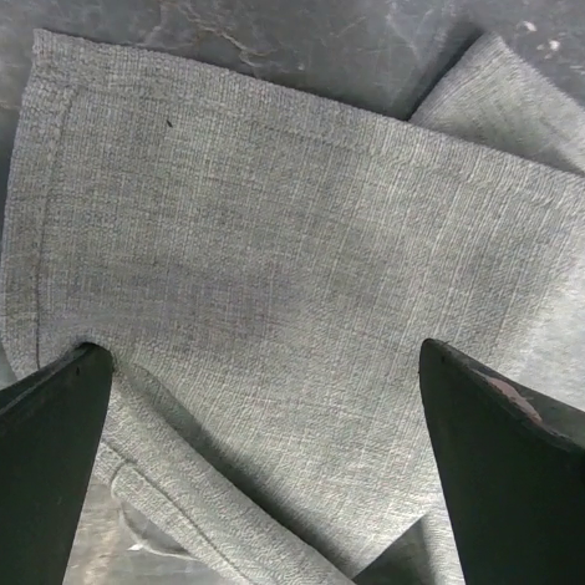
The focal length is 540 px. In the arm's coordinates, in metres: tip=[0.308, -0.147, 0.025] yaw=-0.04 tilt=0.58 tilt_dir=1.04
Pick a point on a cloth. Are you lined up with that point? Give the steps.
Cloth: pixel (262, 233)
Spot straight below the gripper: (252, 340)
Gap right in the image ≈ 0.003 m
Gap up in the image ≈ 0.032 m
Image right, in the arm's axes = (cos(yaw), sin(yaw)) = (cos(-0.04), sin(-0.04)) = (0.999, -0.040)
Image up, in the arm's axes = (-sin(yaw), cos(yaw)) = (0.040, 0.999)
Move = gap right × image right + gap up × image up = 0.003 × (0.999, -0.040) + 0.032 × (0.040, 0.999) = (0.004, 0.032) m
Goal = tip + move = (0.308, -0.147) + (0.004, 0.032) = (0.312, -0.115) m
Distance to move = √(0.004² + 0.032²) = 0.032 m
Lined up (within 0.02 m)? 0.032 ≥ 0.02, so no
